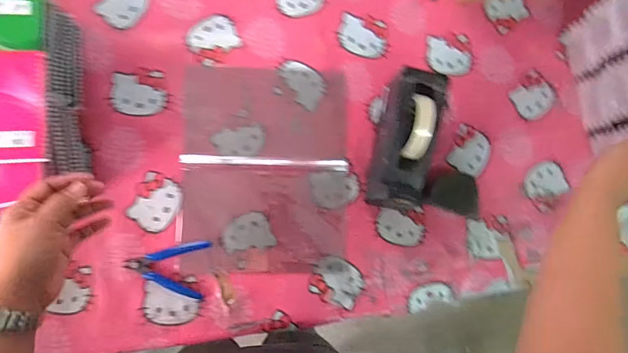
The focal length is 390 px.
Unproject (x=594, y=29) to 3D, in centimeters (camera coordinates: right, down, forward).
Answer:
(45.1, -23.6, 62.5)

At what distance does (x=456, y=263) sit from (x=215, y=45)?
0.523 m

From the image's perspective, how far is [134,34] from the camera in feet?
1.963

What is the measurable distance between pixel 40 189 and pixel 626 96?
78.5 cm

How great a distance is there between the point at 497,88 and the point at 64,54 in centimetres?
67.3

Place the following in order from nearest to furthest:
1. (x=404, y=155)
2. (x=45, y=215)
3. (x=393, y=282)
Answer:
1. (x=45, y=215)
2. (x=404, y=155)
3. (x=393, y=282)

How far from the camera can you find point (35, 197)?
0.376 m

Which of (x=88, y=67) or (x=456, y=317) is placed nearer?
(x=88, y=67)

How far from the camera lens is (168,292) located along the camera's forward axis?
57.4 centimetres

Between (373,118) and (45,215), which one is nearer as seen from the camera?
(45,215)

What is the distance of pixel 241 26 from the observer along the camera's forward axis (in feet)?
2.030

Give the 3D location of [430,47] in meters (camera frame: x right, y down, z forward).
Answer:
(0.198, -0.218, 0.660)

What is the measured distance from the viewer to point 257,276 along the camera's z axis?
1.957ft

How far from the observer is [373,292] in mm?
609

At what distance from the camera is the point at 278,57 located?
24.57 inches

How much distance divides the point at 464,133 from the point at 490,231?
0.553 ft

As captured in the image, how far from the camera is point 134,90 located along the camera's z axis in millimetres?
593

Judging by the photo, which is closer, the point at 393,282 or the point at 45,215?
the point at 45,215

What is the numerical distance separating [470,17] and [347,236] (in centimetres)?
43.1

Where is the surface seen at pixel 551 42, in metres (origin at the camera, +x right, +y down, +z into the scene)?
(0.422, -0.239, 0.691)

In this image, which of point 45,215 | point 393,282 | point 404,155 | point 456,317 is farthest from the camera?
point 456,317

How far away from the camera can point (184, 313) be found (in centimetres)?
57.6

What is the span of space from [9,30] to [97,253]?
319 mm
